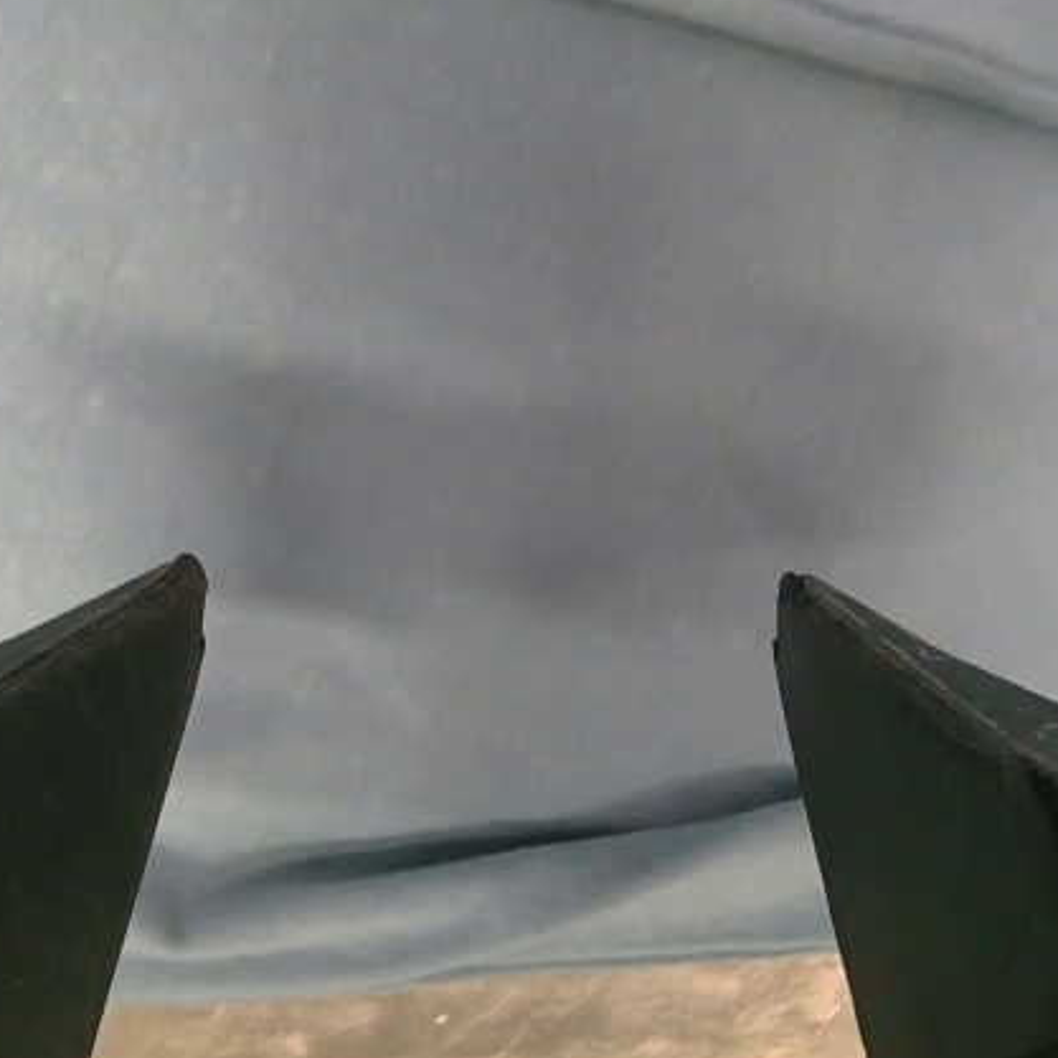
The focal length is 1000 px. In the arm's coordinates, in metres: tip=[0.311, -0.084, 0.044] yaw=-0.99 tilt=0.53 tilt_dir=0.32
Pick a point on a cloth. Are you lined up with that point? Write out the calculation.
Cloth: pixel (511, 315)
Where the gripper would land: (467, 500)
Error right in the image ~ 0.008 m
Error up in the image ~ 0.034 m
Image right, in the arm's axes = (cos(yaw), sin(yaw)) = (cos(-0.99), sin(-0.99)) = (0.549, -0.836)
Image up, in the arm's axes = (-sin(yaw), cos(yaw)) = (0.836, 0.549)
Move = error right * image right + error up * image up = 0.008 * (0.549, -0.836) + 0.034 * (0.836, 0.549) = (0.033, 0.012) m
New position = tip + move = (0.311, -0.084) + (0.033, 0.012) = (0.344, -0.072) m
Distance to move = sqrt(0.033**2 + 0.012**2) = 0.035 m
Lined up (within 0.02 m)? 0.035 >= 0.02, so no
